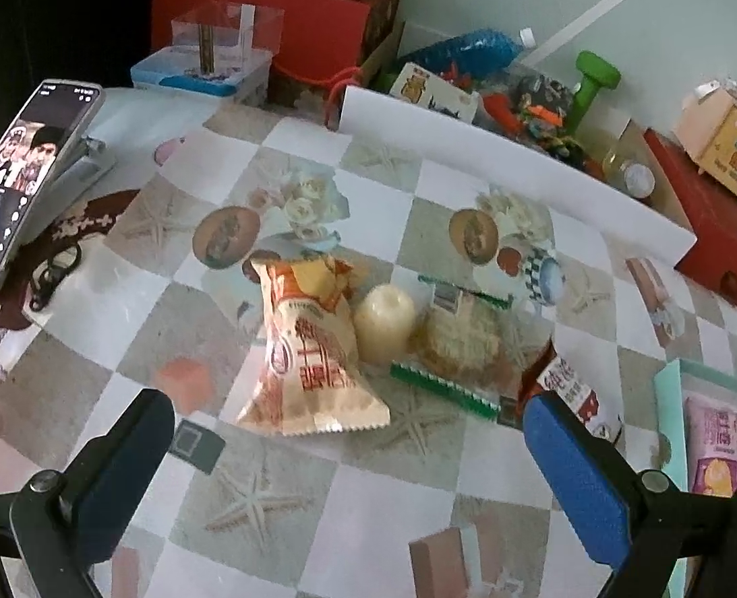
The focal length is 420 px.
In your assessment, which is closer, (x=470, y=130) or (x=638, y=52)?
(x=470, y=130)

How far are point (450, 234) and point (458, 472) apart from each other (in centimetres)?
16.6

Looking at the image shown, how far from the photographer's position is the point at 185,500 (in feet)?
0.527

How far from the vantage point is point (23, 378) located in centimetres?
16.1

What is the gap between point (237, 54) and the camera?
1.334 ft

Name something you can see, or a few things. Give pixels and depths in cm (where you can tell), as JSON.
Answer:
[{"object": "checkered tablecloth", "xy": [348, 500], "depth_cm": 18.0}, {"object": "orange snack bag", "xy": [311, 351], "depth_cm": 17.4}, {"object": "pale round cake", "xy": [384, 322], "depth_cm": 20.7}, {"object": "green-edged clear pack", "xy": [456, 345]}, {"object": "phone", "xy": [21, 183], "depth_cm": 19.3}]

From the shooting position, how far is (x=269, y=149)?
29.8cm

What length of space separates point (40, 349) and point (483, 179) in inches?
14.76

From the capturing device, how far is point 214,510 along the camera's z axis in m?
0.162

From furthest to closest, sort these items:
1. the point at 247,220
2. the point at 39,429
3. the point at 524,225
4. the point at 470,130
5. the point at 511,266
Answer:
the point at 470,130 → the point at 524,225 → the point at 511,266 → the point at 247,220 → the point at 39,429

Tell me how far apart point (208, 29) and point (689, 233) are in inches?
21.75

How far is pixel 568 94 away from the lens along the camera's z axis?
1.657 ft

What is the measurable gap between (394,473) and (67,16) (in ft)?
1.817

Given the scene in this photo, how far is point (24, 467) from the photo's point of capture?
0.139 m

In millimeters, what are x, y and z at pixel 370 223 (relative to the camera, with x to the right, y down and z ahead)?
(2, -51, 282)

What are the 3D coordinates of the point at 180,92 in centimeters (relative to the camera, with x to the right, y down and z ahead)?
(-19.6, -21.6, 36.4)

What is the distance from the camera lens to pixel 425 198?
0.305m

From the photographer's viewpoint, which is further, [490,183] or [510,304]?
[490,183]
